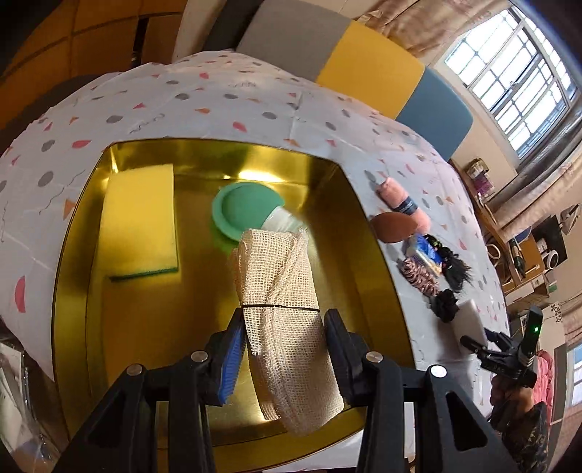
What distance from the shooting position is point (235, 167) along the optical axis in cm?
24.3

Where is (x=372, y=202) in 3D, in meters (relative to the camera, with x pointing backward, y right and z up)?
(-0.352, 0.147, 0.088)

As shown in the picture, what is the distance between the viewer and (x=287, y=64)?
0.671m

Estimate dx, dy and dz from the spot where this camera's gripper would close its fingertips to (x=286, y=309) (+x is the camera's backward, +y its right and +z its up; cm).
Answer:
(2.0, 0.1, 0.7)

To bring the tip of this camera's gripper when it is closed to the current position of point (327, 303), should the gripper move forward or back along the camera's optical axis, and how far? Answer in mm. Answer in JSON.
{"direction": "forward", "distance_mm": 91}

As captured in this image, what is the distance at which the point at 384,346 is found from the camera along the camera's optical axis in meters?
0.195

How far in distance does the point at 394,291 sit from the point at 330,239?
103 mm

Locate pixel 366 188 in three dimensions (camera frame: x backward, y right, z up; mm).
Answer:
(-364, 142, 116)

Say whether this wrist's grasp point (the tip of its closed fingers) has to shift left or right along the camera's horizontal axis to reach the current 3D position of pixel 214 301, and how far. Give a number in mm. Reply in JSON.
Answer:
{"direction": "left", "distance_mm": 61}

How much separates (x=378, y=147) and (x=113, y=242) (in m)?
0.618

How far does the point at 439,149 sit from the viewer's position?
0.817 metres

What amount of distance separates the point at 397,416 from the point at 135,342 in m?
0.180

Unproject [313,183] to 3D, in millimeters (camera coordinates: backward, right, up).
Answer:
(-292, 37, 97)

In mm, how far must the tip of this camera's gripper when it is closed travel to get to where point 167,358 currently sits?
105

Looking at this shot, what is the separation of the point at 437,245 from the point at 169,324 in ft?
1.379

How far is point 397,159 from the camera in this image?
1.753 ft

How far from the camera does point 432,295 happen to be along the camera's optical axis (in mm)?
306

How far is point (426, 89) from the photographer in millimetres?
631

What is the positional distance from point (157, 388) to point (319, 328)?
0.268 feet

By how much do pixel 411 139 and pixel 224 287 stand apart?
827mm

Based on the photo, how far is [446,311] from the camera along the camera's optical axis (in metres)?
0.280

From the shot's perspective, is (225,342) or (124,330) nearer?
(225,342)

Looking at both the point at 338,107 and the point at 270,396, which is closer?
the point at 270,396

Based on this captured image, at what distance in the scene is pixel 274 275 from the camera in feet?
0.381

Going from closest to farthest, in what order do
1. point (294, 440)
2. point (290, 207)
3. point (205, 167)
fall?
1. point (294, 440)
2. point (205, 167)
3. point (290, 207)

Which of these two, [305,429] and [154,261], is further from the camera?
[154,261]

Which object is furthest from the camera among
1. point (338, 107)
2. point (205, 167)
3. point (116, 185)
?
point (338, 107)
